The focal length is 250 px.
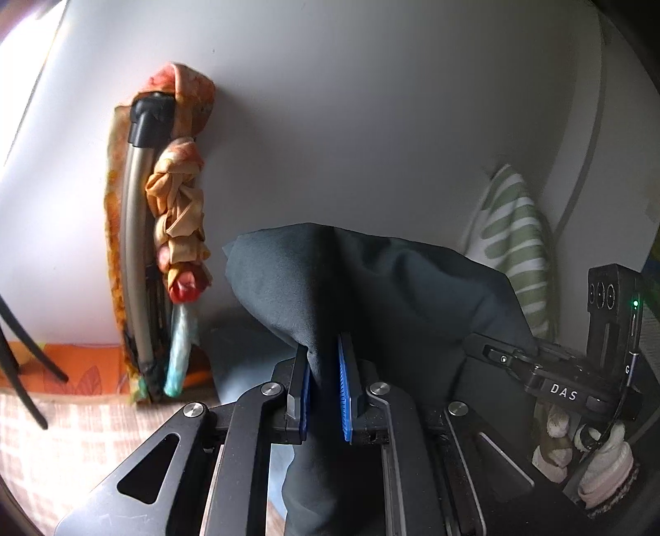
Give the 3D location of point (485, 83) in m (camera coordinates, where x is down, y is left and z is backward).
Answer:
(-0.298, -0.255, -0.262)

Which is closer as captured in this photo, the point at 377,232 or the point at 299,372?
the point at 299,372

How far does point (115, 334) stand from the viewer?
21.0cm

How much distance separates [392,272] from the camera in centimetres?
18.3

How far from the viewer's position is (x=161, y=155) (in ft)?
0.38

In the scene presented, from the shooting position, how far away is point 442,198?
379 mm

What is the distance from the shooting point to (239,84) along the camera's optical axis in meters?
0.15

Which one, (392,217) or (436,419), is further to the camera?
(392,217)

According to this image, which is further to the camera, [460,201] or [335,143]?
[460,201]

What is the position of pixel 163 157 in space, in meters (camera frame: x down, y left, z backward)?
(-0.065, 0.096, -0.115)

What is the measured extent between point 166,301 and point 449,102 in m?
0.40

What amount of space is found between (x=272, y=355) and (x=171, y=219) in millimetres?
203

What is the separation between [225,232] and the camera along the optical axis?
0.23 meters

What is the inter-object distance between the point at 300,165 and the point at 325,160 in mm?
27

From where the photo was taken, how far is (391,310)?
183 mm

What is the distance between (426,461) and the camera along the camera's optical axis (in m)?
0.04

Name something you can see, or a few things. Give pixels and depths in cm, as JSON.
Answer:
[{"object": "dark pants", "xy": [371, 289], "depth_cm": 17.6}]

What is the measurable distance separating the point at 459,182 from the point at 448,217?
0.227ft
